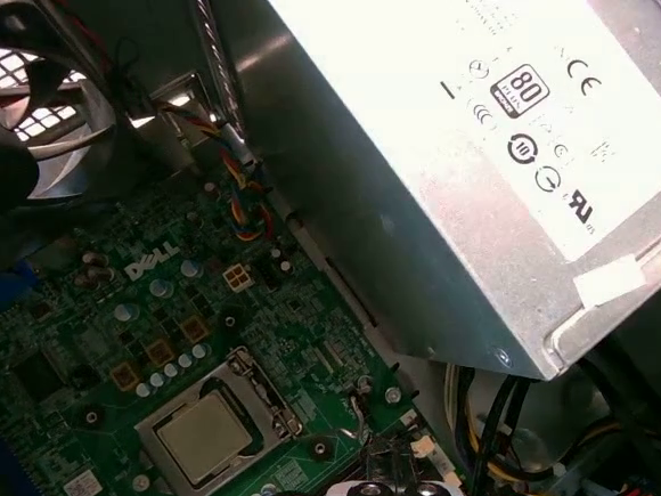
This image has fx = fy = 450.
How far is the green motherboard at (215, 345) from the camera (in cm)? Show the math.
Real size ≈ 16.2 cm
Endpoints: (26, 472), (322, 275)
Size in the image = sqrt((322 - 26)^2 + (472 - 275)^2) = 356 px
Distance from the camera = focal length * real size / size in the image = 450 * 16.2 / 356 = 20.5 cm
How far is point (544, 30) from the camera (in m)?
0.100
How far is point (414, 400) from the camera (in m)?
0.239
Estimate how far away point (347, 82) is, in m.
0.093
